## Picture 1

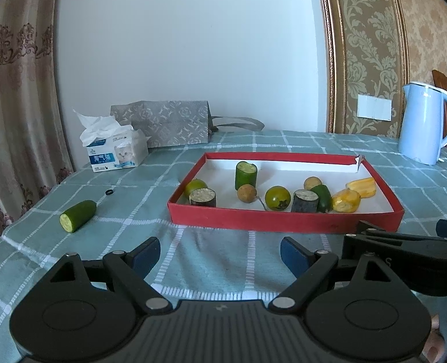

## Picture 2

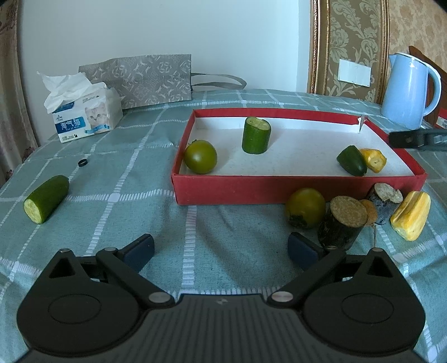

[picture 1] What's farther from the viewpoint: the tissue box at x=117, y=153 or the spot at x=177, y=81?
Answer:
spot at x=177, y=81
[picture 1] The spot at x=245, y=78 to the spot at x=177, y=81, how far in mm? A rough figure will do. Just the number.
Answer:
277
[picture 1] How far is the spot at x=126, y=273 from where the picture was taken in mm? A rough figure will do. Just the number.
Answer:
74
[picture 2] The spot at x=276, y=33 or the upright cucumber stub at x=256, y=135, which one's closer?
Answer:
upright cucumber stub at x=256, y=135
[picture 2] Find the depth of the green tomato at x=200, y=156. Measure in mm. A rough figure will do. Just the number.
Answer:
215
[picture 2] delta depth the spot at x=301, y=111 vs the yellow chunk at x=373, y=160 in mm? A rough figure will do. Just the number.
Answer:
110
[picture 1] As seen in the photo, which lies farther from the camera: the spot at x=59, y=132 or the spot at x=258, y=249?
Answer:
spot at x=59, y=132
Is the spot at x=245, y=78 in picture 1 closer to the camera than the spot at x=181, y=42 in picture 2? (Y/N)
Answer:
N
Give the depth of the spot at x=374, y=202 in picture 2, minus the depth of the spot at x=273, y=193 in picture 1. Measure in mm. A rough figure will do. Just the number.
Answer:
-128
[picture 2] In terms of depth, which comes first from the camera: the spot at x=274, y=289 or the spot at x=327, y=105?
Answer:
spot at x=274, y=289
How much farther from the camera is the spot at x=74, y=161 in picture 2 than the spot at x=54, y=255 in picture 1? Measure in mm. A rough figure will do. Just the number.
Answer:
49
